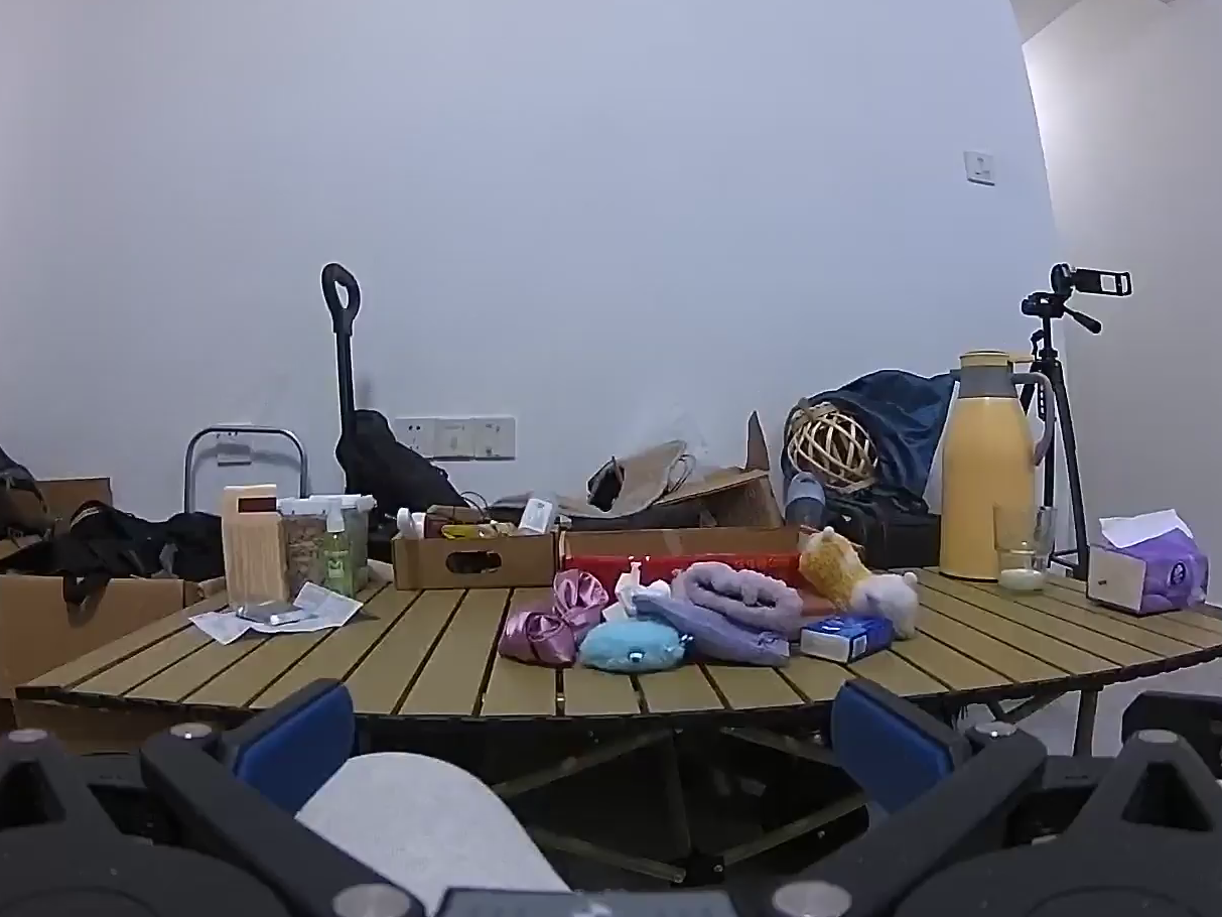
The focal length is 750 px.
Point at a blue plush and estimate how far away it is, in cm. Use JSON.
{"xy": [629, 644], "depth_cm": 59.9}
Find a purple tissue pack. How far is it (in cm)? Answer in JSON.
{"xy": [1155, 575], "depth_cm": 64.3}
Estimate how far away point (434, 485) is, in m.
1.36
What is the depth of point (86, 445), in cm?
150.1
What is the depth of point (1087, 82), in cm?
231.3
